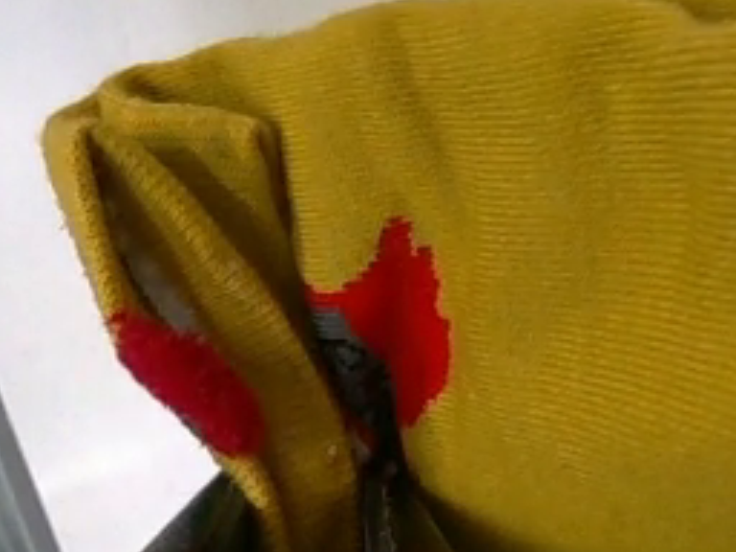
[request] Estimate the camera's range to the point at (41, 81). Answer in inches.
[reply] 7.9 in
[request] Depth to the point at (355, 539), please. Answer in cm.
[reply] 13.1 cm
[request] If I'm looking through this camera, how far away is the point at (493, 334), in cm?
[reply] 11.3 cm
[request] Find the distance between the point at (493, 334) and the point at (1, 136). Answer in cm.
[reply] 14.3 cm
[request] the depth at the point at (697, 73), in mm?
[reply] 87 mm
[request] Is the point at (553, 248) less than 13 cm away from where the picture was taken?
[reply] yes
